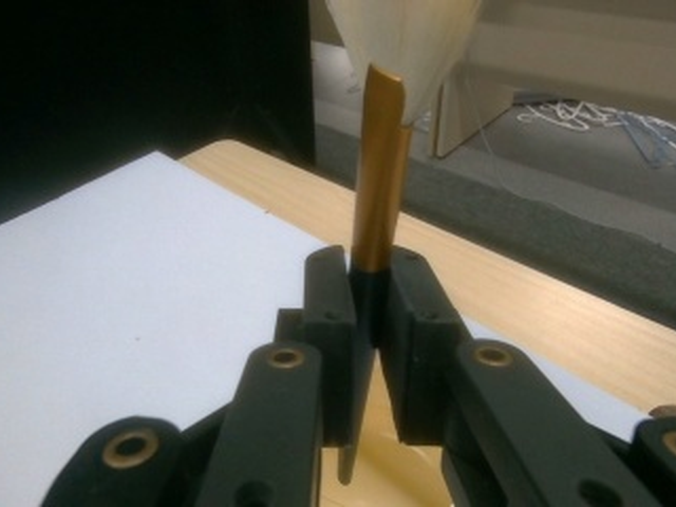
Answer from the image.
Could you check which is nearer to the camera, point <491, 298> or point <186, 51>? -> Should be point <491, 298>.
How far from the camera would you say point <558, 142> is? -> 1.91 metres, roughly.
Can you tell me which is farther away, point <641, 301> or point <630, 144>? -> Point <630, 144> is more distant.
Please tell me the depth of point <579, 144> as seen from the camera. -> That's 1.89 metres.
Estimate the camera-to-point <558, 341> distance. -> 0.33 metres, roughly.
